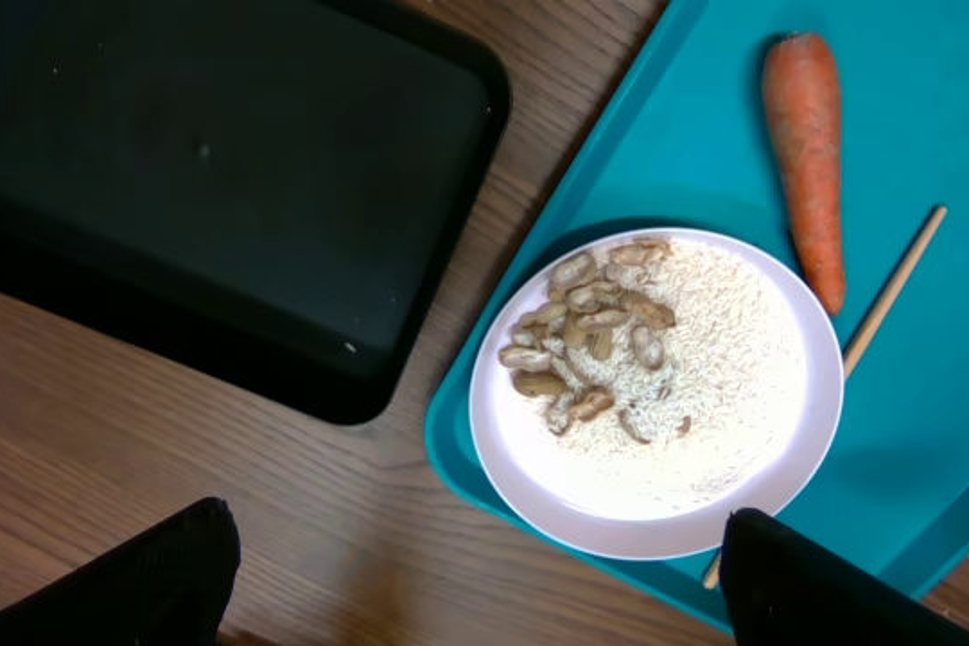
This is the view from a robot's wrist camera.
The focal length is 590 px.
Q: Is the chopstick seen at (883, 304) to your left, gripper-wise? Format: JSON
A: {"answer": false}
Q: where's the carrot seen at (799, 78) from the tool tip, lateral vertical and depth
(Unit: inches) Format: JSON Positive means right and down and forward.
A: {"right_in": 5.2, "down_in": -2.3, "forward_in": 7.4}
Q: The teal tray seen at (939, 458) vs. the black tray seen at (201, 180) — which is nearer the gripper? Format: JSON
A: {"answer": "black tray"}
